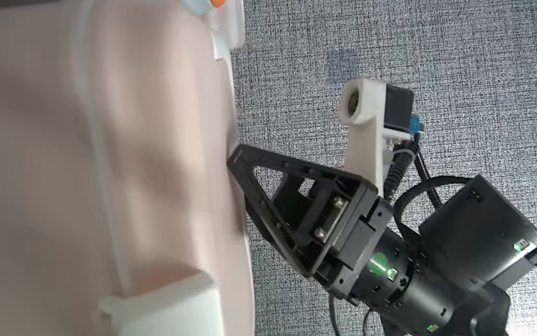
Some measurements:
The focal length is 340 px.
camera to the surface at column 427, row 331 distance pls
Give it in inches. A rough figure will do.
About 10 inches
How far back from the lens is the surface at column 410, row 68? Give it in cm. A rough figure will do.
About 73 centimeters
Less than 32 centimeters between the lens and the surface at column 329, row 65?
No
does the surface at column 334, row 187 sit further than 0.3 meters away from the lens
No
